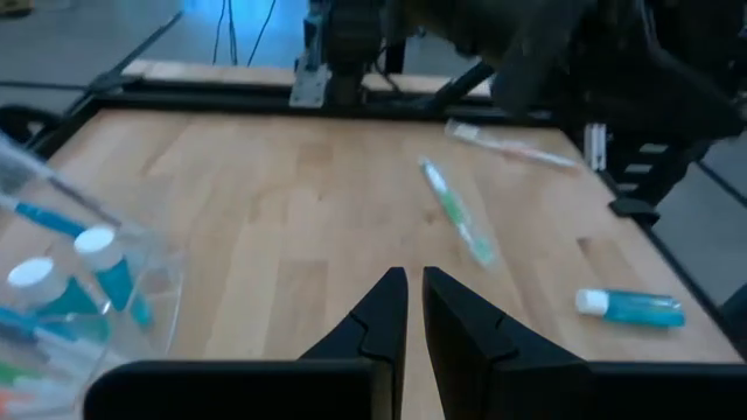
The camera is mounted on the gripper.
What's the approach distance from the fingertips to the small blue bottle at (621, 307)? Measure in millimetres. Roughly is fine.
194
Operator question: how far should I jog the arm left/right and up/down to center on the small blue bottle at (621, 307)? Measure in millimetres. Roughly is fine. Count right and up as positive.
[211, -140]
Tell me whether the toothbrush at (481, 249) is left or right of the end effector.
right
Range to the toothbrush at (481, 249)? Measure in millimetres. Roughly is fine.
404
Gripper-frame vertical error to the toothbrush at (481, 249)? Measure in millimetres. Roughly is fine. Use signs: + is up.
-118
